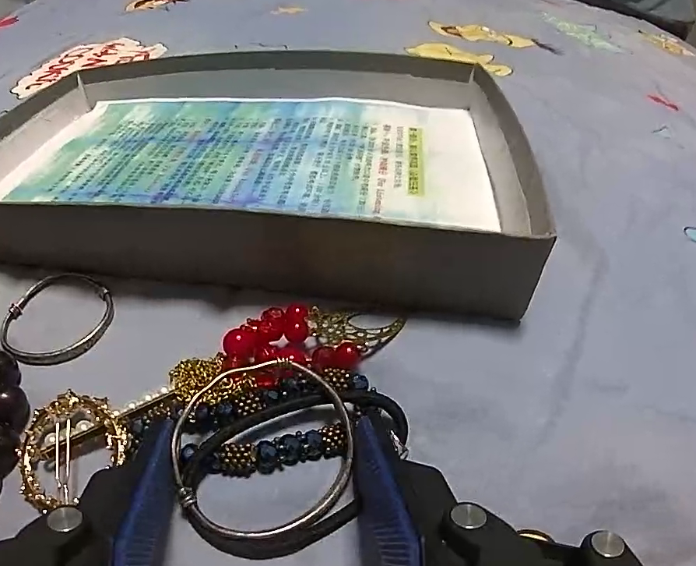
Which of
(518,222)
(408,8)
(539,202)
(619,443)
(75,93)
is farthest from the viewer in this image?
(408,8)

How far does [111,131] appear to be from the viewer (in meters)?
0.281

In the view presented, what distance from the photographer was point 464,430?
133mm

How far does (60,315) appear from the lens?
16.0 centimetres

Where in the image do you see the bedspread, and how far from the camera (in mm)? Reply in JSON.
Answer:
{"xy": [619, 346], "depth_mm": 160}

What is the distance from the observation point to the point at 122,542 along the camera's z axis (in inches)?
2.65

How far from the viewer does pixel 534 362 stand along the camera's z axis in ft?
0.498

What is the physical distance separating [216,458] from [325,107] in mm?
237

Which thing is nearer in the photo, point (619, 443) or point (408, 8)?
point (619, 443)

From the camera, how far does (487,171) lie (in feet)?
0.777

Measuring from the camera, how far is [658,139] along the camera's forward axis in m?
0.316

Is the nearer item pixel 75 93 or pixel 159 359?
pixel 159 359

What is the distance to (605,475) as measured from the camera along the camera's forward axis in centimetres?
12.1

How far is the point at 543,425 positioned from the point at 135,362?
133 millimetres

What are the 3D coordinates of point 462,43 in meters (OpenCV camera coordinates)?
(0.127, -0.246, 0.446)

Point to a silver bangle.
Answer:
(265, 455)

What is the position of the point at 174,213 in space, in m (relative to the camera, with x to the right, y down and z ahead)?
(-0.056, -0.023, 0.147)

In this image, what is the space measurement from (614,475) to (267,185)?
0.190 meters

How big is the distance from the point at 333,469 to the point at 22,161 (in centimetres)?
28.0
